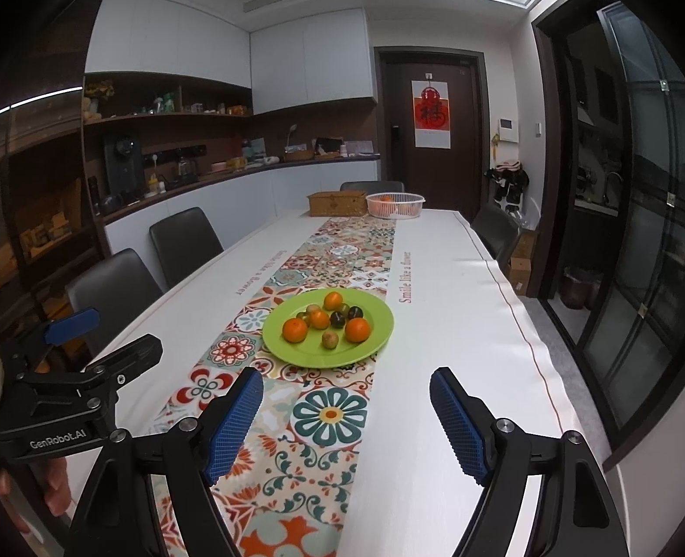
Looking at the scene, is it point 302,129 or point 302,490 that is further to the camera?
point 302,129

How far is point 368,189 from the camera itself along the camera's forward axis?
1.42 metres

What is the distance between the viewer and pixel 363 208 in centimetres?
117.6

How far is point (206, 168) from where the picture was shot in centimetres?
184.9

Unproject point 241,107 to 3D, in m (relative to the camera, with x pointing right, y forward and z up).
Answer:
(-0.886, 1.903, 1.526)

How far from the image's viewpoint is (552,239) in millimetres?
1535

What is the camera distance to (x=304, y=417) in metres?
0.30

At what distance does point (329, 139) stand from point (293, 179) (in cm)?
49.5

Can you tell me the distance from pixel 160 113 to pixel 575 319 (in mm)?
3125

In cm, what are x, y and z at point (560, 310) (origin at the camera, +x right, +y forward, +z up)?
(168.4, 155.8, -21.4)

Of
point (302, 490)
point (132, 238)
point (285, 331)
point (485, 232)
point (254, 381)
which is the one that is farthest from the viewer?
point (132, 238)

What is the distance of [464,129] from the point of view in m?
2.02

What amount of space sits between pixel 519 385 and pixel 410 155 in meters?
2.39

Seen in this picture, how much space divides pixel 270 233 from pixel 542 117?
197.3 cm

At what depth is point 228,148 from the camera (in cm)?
211.9

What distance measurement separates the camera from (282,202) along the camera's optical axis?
2.23 meters

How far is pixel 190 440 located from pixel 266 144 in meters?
2.69

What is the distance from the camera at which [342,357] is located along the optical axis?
1.213 feet

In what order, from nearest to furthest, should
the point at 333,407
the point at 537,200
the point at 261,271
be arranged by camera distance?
the point at 333,407 → the point at 261,271 → the point at 537,200

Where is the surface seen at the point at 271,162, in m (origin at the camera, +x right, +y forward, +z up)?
(-0.619, 2.155, 1.029)

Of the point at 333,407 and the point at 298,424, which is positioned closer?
the point at 298,424

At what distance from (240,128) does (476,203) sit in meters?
2.37

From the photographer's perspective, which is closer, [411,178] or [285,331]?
[285,331]
